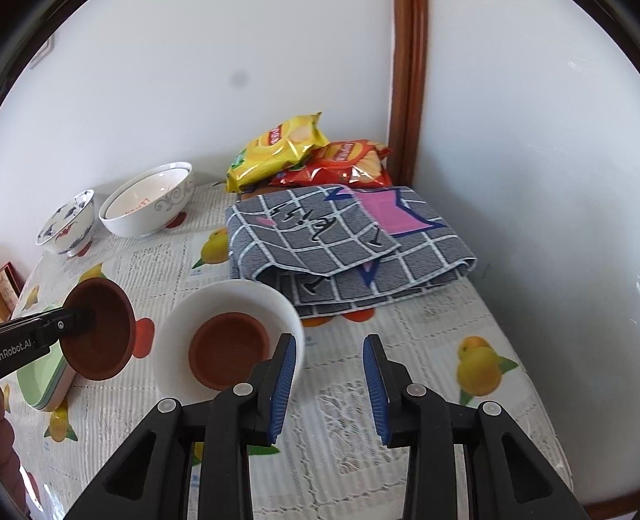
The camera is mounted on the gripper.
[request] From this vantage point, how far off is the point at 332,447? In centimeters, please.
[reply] 15.9
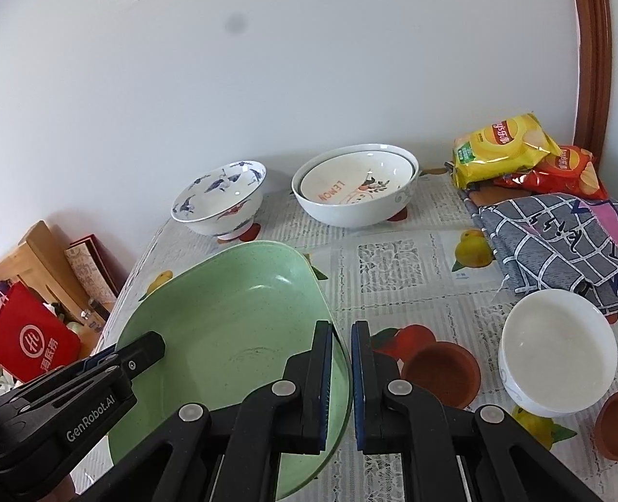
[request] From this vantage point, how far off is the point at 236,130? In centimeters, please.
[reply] 52.6
